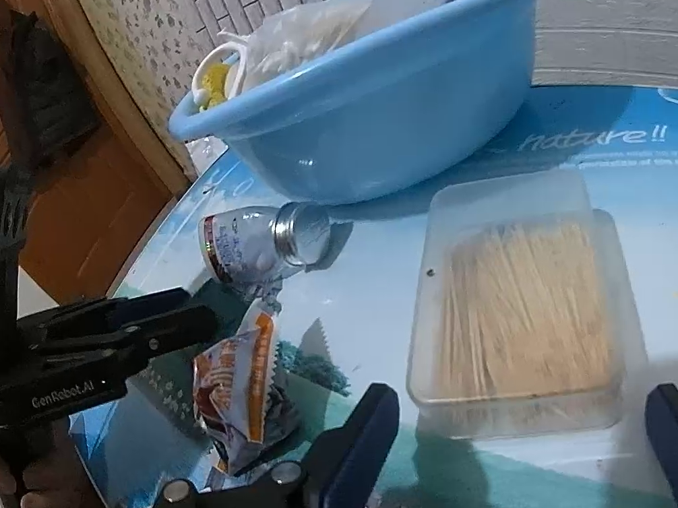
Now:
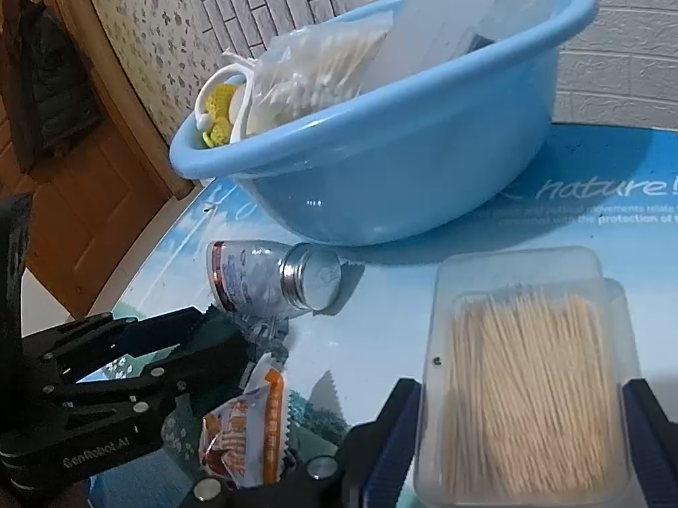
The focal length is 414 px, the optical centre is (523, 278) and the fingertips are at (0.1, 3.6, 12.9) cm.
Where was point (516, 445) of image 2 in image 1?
[515, 359]
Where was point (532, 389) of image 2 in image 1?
[525, 308]
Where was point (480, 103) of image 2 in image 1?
[459, 54]
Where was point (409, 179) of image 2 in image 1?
[394, 130]
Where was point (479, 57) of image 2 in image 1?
[455, 6]
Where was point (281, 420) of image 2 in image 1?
[268, 356]
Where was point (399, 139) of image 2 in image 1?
[383, 89]
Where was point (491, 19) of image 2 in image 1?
out of view
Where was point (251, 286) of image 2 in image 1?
[245, 253]
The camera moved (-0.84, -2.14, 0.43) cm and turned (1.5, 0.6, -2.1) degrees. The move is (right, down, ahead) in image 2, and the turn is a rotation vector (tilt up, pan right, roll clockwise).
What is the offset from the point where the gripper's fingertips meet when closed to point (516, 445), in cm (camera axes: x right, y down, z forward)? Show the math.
Same point in image 1: (515, 359)
Lens distortion: too large to triangulate
Depth by eye ~ 13.1 cm
Right of the camera ~ -0.2 cm
Down from the camera ~ 5.6 cm
From the fingertips = (right, down, depth) - fingertips = (-0.2, 5.6, 13.1) - (0.1, 3.6, 12.9) = (-0.3, 2.0, 0.2) cm
Would closing now pinch that exact spot? no
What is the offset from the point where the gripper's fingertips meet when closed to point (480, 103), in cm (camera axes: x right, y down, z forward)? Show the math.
Same point in image 1: (459, 54)
Lens distortion: too large to triangulate
Depth by eye ~ 15.3 cm
Right of the camera ~ -1.7 cm
Down from the camera ~ -6.9 cm
From the fingertips = (right, down, depth) - fingertips = (-1.7, -6.9, 15.3) - (0.1, 3.6, 12.9) = (-1.8, -10.5, 2.4) cm
Would closing now pinch that exact spot? no
